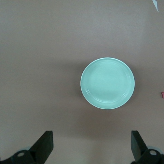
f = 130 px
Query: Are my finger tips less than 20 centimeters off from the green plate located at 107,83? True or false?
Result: False.
